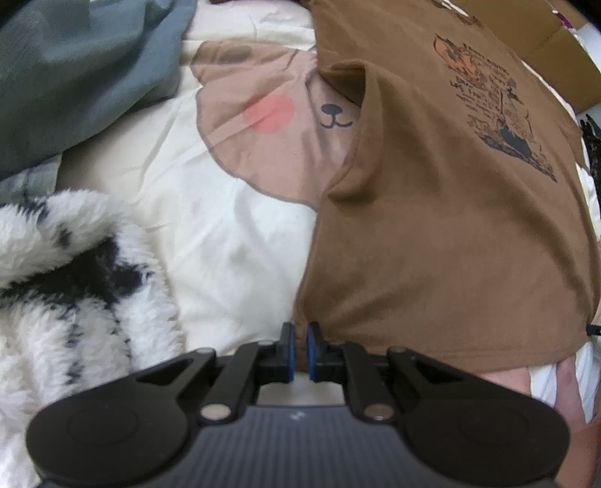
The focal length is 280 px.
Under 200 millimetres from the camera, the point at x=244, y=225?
Yes.
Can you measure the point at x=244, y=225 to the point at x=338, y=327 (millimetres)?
76
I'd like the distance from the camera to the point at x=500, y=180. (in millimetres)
192
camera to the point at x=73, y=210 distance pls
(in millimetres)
86
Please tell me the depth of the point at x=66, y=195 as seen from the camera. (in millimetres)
87
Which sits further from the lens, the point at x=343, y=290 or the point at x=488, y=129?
point at x=488, y=129
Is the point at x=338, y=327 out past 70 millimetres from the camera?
Yes.
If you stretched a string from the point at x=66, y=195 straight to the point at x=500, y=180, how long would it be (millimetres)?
300
